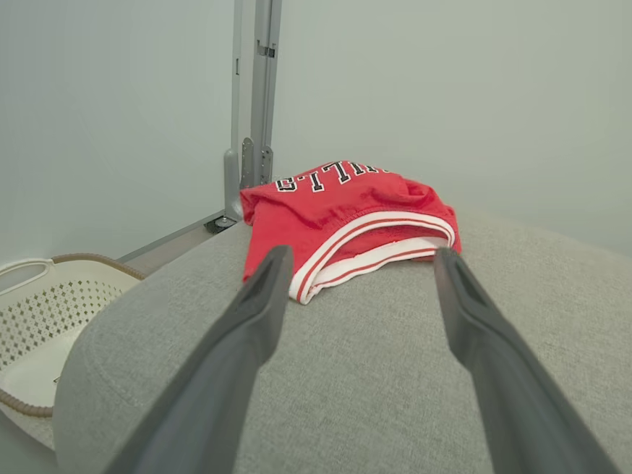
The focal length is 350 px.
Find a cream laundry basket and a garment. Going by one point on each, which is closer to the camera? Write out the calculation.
Cream laundry basket: at (7, 331), depth ≈ 56.4 cm
Garment: at (361, 218), depth ≈ 35.3 cm
Comparison: 35.3 < 56.4
Closer to the camera: garment
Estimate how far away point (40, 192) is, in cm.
55.4
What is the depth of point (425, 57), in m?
0.764
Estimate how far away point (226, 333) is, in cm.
7.5
